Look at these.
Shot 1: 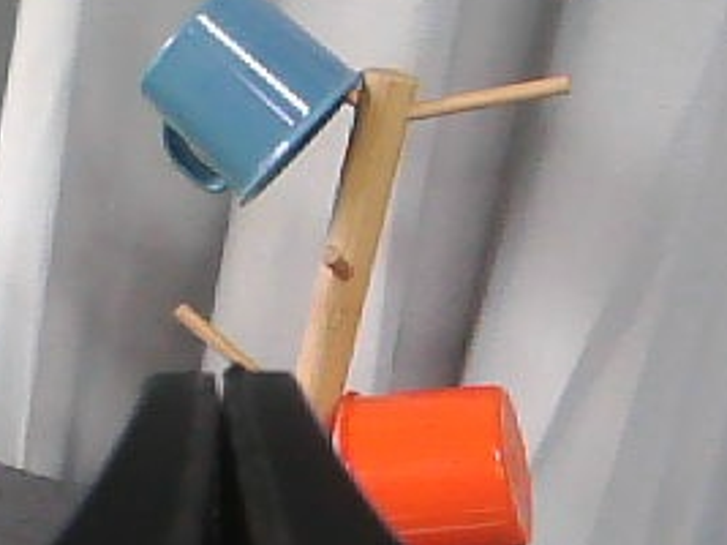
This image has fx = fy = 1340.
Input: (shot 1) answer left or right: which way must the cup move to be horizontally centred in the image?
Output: right
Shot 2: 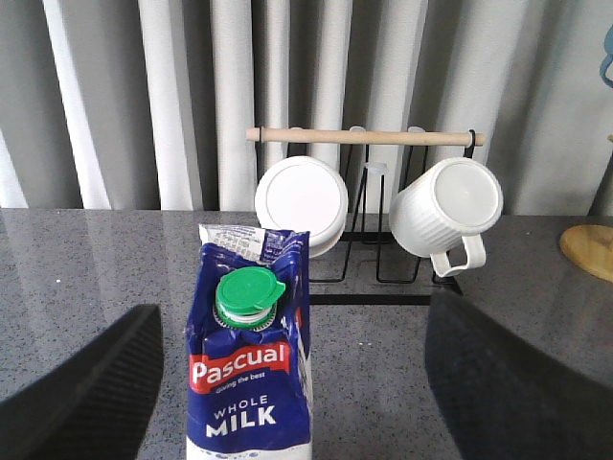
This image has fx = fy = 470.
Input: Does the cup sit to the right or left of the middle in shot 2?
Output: right
